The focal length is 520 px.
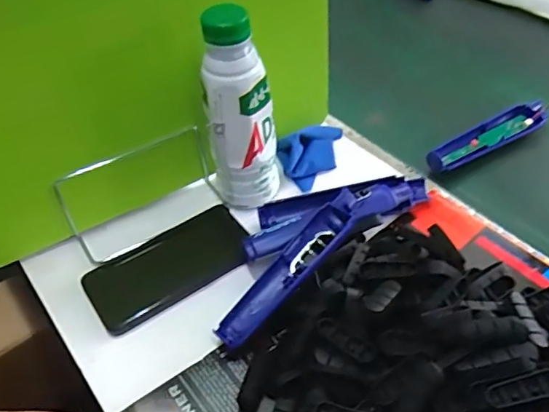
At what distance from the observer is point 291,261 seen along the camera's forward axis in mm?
465

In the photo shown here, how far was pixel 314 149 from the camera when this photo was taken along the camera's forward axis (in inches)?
23.17

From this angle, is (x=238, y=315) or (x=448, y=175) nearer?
(x=238, y=315)

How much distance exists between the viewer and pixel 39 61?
1.465 feet

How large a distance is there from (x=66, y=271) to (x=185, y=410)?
18.9 centimetres

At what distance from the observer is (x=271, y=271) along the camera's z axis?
46.1 cm

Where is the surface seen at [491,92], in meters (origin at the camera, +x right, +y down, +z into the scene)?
(0.307, -0.160, 0.732)

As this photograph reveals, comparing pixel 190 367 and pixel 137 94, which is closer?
pixel 190 367

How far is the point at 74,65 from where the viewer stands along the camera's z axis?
46.2 cm

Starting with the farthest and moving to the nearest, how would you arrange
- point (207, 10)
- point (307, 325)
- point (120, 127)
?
point (120, 127), point (207, 10), point (307, 325)

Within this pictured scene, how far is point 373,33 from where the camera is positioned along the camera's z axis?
33.40 inches

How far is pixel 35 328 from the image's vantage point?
1.031 m

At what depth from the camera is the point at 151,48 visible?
0.472m

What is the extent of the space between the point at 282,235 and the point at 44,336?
0.754 meters

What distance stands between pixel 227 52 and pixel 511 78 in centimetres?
50.0

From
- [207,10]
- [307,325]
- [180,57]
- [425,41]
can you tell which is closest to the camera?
[307,325]

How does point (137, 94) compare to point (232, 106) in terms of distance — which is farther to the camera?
point (137, 94)

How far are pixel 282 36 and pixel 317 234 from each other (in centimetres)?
21.2

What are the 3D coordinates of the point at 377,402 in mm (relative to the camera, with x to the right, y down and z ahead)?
(71, 136, 357)

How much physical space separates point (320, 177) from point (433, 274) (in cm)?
20.4

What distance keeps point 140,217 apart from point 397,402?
0.320 m

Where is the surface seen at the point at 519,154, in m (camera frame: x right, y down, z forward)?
(0.282, -0.059, 0.596)

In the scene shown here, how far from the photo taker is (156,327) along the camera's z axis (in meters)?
0.459
